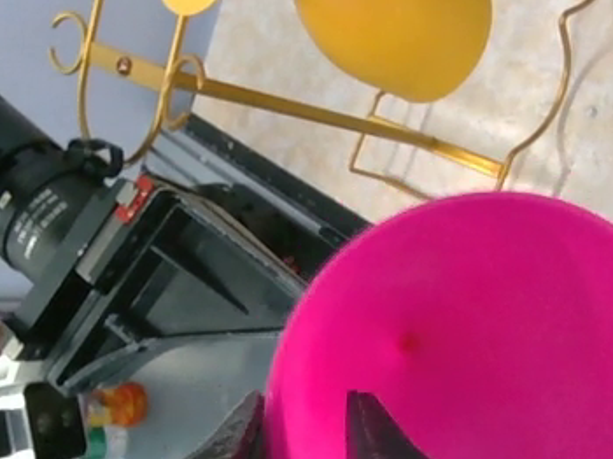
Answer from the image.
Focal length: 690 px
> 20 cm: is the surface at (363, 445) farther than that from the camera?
No.
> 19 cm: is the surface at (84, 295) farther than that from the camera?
Yes.
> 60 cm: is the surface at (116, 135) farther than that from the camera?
Yes.
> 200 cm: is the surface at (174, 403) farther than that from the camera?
No.
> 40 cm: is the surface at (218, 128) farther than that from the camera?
Yes.
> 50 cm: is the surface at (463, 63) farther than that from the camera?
No.
